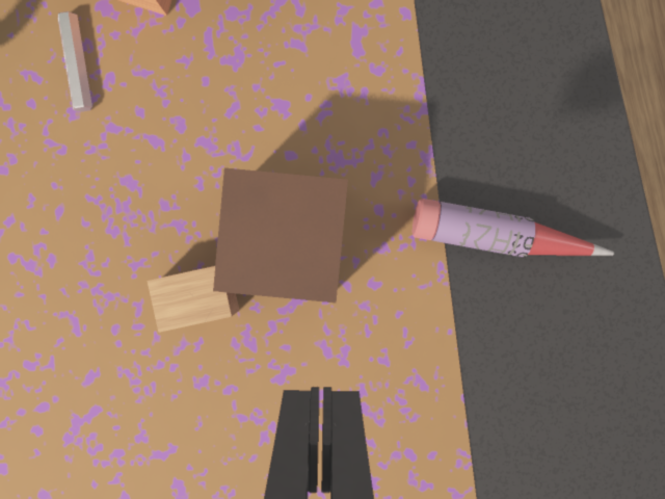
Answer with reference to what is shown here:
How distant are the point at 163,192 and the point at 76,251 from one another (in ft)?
0.17

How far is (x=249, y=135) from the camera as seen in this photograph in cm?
25.5

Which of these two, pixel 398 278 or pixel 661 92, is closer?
pixel 398 278

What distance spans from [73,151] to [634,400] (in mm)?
298

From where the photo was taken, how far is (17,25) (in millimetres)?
254

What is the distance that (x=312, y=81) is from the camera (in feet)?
0.83

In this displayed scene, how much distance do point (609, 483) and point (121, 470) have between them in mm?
238

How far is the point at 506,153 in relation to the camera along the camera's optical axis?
25.5 centimetres

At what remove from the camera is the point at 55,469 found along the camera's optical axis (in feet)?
0.84

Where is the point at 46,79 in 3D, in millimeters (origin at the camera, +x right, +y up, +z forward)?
(-138, 82, 254)

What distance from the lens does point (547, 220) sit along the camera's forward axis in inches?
10.08

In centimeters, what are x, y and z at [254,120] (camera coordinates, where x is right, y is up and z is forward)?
(-3.8, 6.2, 25.4)

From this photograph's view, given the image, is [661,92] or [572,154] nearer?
[572,154]

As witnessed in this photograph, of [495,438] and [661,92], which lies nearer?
[495,438]

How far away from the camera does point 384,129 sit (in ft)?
0.83

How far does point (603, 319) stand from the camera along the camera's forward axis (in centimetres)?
25.7

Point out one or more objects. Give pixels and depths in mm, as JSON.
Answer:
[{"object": "marker", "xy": [495, 232], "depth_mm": 237}, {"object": "block", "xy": [280, 235], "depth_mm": 207}]

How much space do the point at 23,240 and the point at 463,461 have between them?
239 mm
